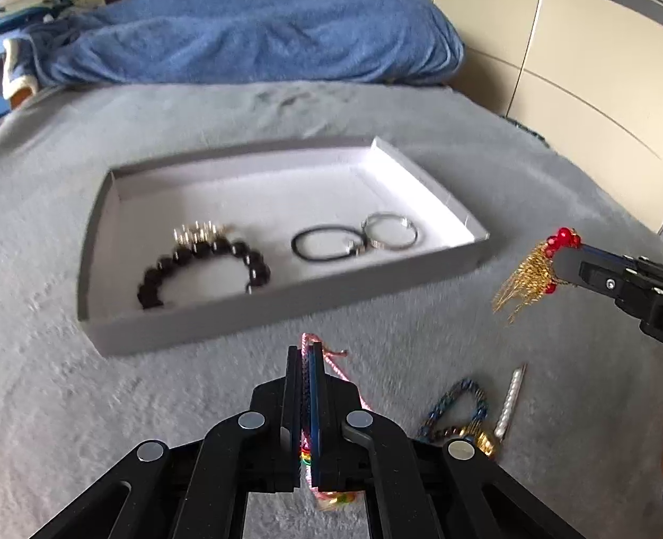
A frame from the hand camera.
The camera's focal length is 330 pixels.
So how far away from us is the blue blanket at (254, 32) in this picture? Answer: roughly 68.3 centimetres
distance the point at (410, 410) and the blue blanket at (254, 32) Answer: roughly 91.0 centimetres
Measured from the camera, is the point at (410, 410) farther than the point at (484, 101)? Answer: no
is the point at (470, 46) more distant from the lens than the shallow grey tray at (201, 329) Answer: yes
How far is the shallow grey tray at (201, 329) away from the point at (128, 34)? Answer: roughly 90.7 centimetres
